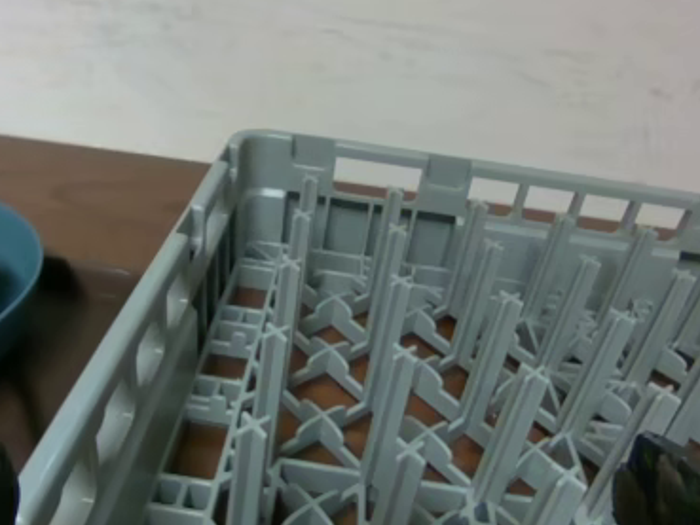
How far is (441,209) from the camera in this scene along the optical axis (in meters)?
0.441

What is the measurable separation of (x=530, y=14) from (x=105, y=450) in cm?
49.3

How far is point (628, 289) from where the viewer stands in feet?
1.377

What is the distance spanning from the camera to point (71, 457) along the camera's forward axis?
0.175 m

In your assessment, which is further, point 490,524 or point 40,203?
point 40,203

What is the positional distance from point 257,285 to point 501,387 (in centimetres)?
17.7

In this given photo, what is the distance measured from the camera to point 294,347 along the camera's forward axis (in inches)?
14.53

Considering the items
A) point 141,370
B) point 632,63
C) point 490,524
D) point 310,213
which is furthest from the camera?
point 632,63

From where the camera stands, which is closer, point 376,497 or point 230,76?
point 376,497

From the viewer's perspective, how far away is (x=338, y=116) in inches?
23.07

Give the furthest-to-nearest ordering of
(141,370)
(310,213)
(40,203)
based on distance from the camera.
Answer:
(40,203)
(310,213)
(141,370)

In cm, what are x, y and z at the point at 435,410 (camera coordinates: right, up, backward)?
(4.7, -8.3, -34.9)

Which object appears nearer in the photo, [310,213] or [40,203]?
[310,213]

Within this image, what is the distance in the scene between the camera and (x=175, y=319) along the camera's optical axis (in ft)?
0.923

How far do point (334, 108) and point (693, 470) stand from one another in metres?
0.533

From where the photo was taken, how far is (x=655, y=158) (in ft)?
1.970

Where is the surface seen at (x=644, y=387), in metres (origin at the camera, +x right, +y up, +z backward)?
(0.176, -0.075, -0.381)

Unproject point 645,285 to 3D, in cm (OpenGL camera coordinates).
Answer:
(21.0, -1.6, -45.4)

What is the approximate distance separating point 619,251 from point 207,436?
1.029 ft

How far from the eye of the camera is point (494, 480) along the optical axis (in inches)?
10.96

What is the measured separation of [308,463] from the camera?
0.284m

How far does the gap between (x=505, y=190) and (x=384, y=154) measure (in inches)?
8.77
